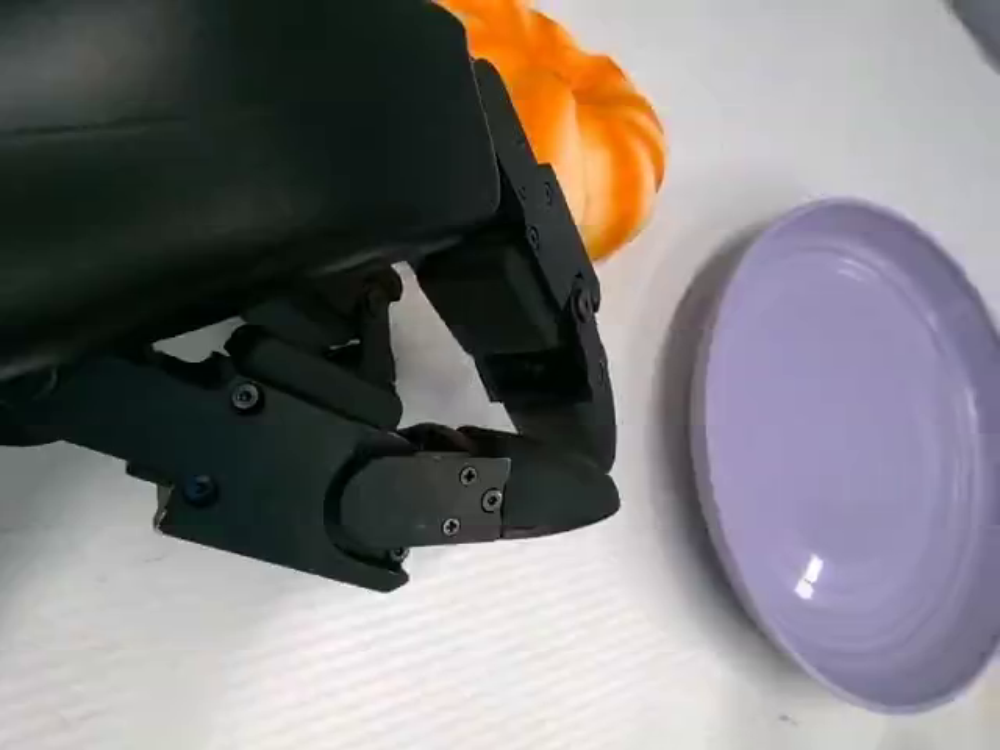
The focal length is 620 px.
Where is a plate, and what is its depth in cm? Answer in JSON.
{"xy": [852, 469], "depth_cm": 26.3}
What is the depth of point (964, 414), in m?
0.29
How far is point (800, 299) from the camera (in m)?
0.26
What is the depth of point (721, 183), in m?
0.26
